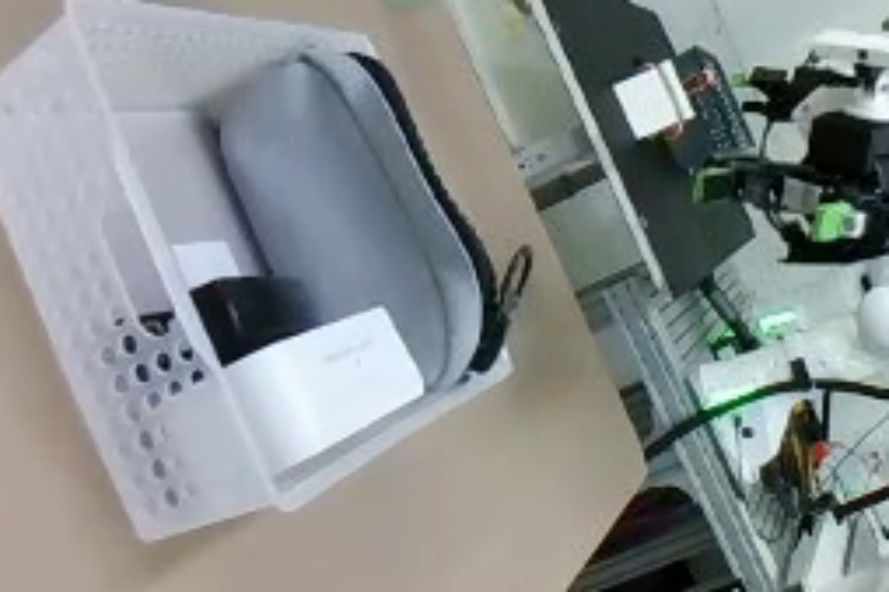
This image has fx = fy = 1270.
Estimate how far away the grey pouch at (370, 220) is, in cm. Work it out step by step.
Actual size ≈ 9.1 cm
Opposite edges: (294, 279), (433, 172)
Apparent size = √((433 − 294)² + (279 − 172)²) = 175 px
Distance = focal length × actual size ÷ apparent size = 1270 × 9.1 ÷ 175 = 66.0 cm
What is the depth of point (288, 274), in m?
0.650
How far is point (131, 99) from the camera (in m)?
0.577
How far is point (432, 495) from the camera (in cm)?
74.0
